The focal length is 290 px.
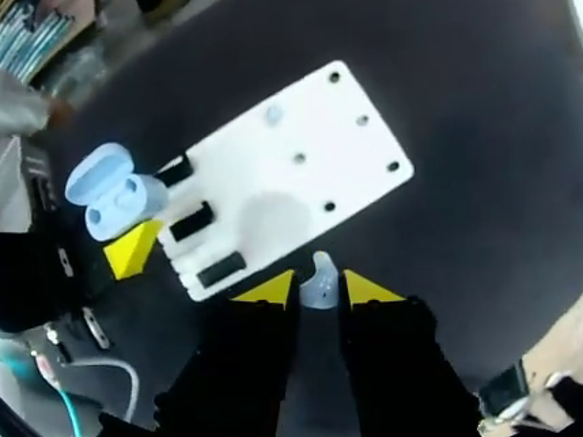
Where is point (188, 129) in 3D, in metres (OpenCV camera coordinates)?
(-0.128, -0.103, 0.323)

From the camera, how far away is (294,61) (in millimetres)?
303

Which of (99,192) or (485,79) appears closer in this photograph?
(99,192)

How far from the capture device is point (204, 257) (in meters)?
0.32

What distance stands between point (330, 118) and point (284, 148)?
0.06 metres

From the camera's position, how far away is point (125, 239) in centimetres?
14.6

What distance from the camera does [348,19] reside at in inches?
11.47

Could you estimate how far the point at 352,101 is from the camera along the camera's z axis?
291 mm

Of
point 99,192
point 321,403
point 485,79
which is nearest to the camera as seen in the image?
point 99,192

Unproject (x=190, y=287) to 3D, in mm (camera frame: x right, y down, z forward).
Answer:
(-122, 85, 328)

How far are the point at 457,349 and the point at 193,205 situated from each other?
372 mm

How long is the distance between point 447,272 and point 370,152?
0.551 feet

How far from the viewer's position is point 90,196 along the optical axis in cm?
13.4

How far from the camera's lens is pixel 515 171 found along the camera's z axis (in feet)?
0.91

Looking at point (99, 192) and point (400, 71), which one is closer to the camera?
point (99, 192)

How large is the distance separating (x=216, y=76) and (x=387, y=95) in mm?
209

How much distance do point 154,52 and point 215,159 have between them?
0.20 meters

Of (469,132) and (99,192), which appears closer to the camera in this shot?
(99,192)

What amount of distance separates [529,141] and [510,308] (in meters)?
0.23

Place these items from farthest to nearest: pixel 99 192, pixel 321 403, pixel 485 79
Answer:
pixel 321 403 → pixel 485 79 → pixel 99 192

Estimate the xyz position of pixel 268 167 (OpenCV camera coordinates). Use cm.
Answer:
(-2.5, -5.4, 30.7)

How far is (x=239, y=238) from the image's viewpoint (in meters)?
0.32

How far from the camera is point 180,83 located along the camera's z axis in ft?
1.06
